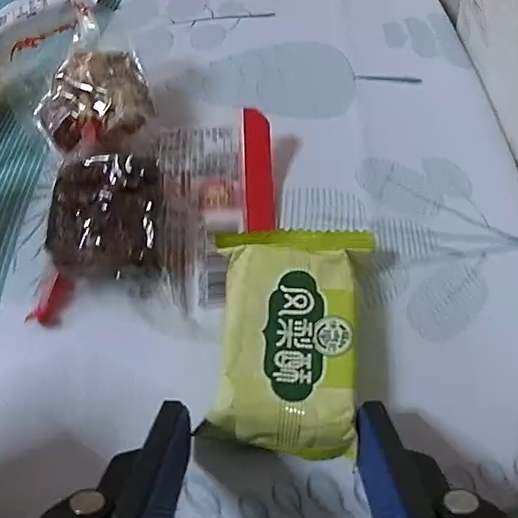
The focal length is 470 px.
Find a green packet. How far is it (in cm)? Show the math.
Pixel: (284, 398)
Edges: (223, 337), (355, 346)
Size in the image = √((355 - 223)² + (346 - 337)²) = 132 px
Real size ≈ 3.6 cm
Depth = focal length · real size / size in the image = 470 · 3.6 / 132 = 12.8 cm
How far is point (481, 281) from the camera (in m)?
0.15
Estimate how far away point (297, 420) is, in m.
0.12
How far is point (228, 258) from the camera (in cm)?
15.2
